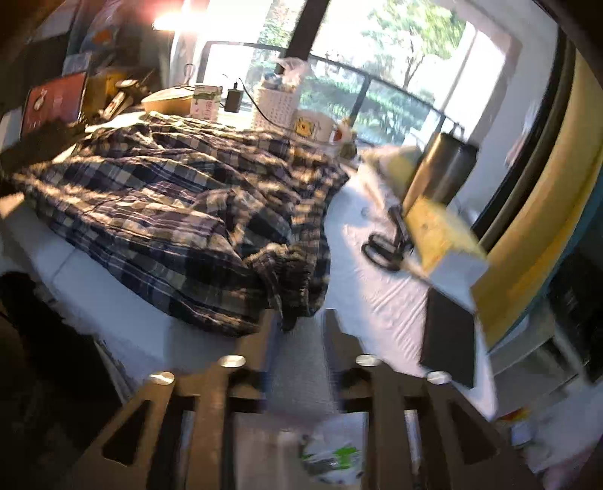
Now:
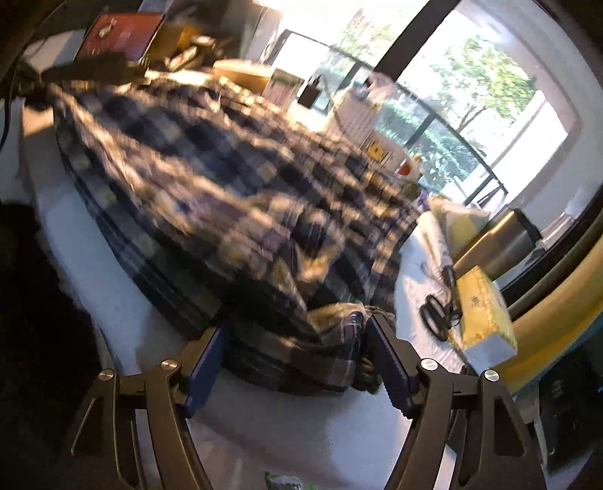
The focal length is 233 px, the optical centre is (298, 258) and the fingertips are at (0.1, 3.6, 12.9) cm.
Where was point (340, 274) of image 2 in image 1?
[259, 232]
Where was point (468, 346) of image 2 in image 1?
[430, 271]
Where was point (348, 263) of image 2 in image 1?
[264, 221]
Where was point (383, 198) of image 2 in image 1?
[307, 165]
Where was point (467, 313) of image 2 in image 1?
[421, 241]
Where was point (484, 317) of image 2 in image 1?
[436, 239]
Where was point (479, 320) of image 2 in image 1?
[432, 244]
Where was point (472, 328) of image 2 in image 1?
[428, 253]
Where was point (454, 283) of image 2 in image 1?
[401, 218]
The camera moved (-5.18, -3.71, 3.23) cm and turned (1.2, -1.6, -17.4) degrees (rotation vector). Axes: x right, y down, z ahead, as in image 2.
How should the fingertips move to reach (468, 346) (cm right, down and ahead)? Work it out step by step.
Same point in image 1: (430, 271)
Lens distortion: too large to triangulate
Depth by eye ≈ 20.4 cm
Right of the camera ≈ 19.8 cm
Down from the camera ≈ 10.3 cm
From the fingertips = (right, down, depth) - fingertips = (19.8, 10.3, 20.4) - (0.1, 3.6, 12.9) = (19.7, 6.7, 7.5) cm
Between the fingers? no
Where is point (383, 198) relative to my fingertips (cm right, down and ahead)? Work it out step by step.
Same point in image 1: (307, 165)
Lens distortion: too large to triangulate
Depth by eye ≈ 27.9 cm
Right of the camera ≈ 10.9 cm
Down from the camera ≈ -7.8 cm
From the fingertips = (right, down, depth) - fingertips = (10.9, -7.8, 27.9) - (0.1, 3.6, 12.9) = (10.8, -11.4, 15.0) cm
Between the fingers? no
